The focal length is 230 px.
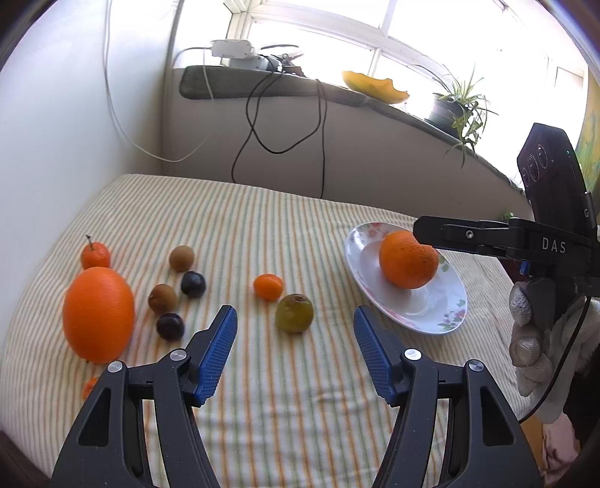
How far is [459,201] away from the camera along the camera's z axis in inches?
23.85

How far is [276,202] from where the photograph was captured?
33.8 centimetres

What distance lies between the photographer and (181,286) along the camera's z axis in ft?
0.615

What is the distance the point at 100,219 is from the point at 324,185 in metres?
0.495

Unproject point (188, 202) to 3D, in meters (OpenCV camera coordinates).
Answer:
(-0.150, -0.067, 0.294)

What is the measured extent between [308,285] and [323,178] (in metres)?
0.388

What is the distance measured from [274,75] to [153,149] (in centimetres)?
31.7

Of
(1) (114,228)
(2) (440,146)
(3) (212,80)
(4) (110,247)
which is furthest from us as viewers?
(2) (440,146)

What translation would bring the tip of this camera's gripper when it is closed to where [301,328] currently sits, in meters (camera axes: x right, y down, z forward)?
(0.005, 0.030, 0.053)

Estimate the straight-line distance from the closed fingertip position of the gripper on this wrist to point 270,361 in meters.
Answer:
0.067

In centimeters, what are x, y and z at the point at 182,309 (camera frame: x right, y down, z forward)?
(-10.0, 5.2, 18.3)

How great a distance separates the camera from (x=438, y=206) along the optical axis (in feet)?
2.031

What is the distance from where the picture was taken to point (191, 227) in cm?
26.0

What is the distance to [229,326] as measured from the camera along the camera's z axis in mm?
111

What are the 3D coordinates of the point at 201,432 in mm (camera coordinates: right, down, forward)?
(-64, 124, 111)

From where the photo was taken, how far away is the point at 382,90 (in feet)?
1.337

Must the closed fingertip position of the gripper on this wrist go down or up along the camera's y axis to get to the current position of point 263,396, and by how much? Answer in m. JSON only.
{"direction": "down", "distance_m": 0.072}

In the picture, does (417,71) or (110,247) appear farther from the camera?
(417,71)

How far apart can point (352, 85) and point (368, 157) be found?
0.640 feet

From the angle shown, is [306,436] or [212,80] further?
[212,80]

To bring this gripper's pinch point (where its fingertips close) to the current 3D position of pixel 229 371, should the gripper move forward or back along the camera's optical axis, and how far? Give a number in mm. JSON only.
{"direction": "forward", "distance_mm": 22}

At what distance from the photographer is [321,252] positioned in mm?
282

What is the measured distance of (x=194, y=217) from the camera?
274mm

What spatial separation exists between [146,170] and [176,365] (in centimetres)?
50.9

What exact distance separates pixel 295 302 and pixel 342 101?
1.489ft

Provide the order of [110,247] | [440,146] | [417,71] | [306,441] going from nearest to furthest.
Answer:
[306,441] → [110,247] → [440,146] → [417,71]

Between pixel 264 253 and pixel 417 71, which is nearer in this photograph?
pixel 264 253
